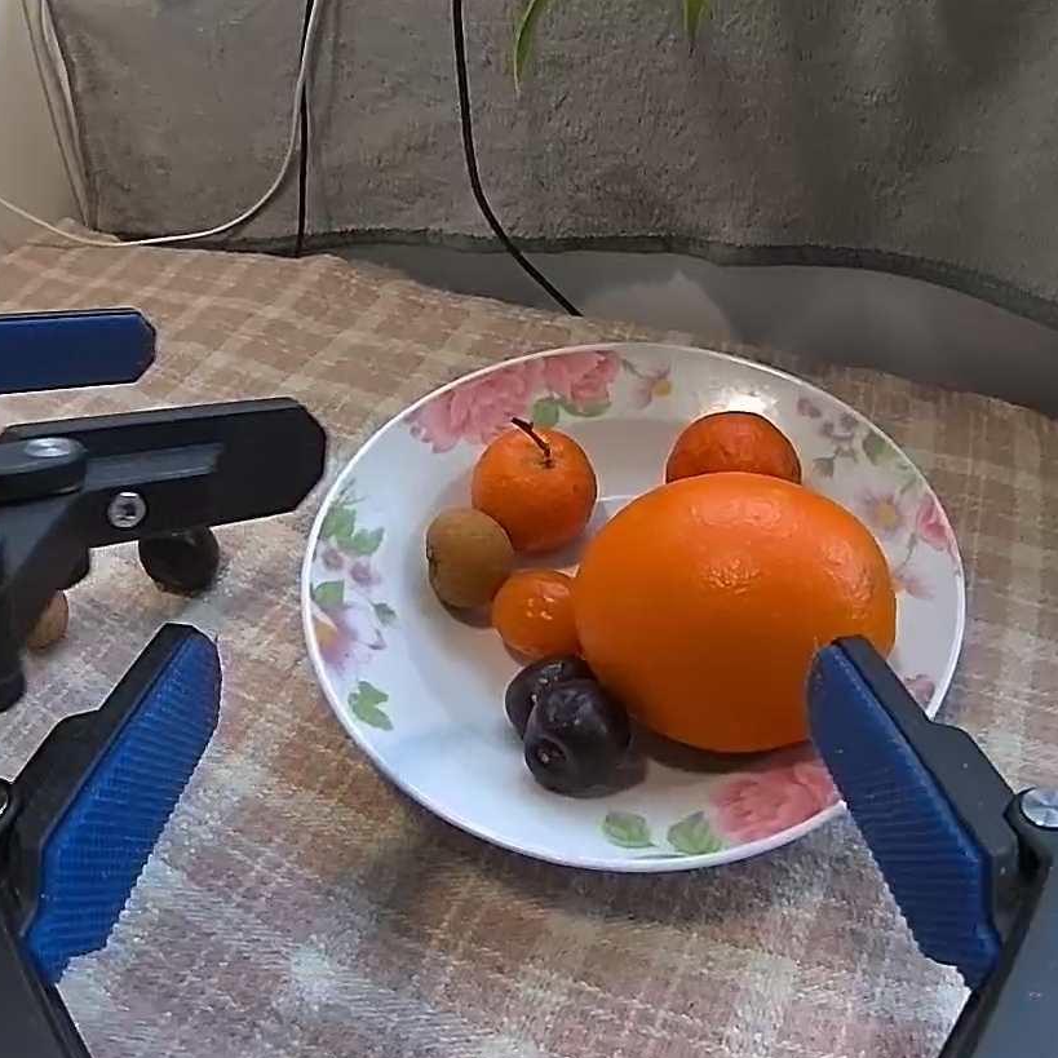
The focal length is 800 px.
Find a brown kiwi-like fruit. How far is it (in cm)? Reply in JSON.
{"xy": [470, 553], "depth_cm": 21.4}
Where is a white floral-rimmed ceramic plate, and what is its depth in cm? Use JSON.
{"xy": [412, 676], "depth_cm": 19.2}
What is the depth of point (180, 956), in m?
0.147
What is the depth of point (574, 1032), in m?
0.133
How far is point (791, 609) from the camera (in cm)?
14.9
